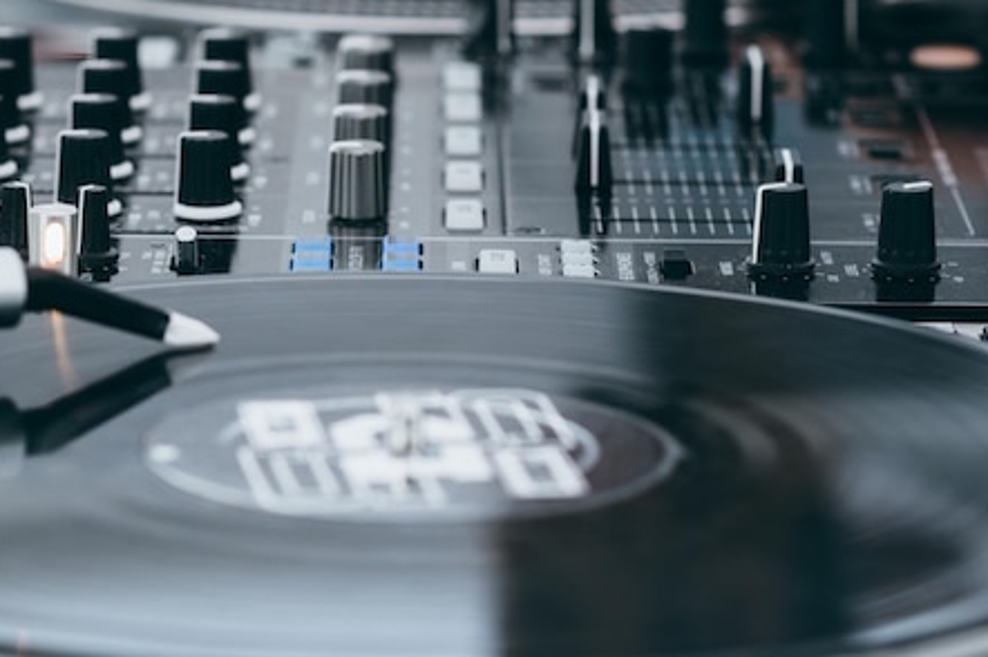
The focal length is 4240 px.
camera to the spot at pixel [537, 108] distance pls
a) 1.694 metres
b) 1.050 metres
Answer: b)
camera to the silver knob seen at [356, 182] distance pls
a) 0.929 metres
b) 2.039 metres
c) 4.472 metres
Answer: a)
camera to the equalizer knob seen at [906, 233] distance pls
a) 1.262 metres
b) 0.894 metres
Answer: b)
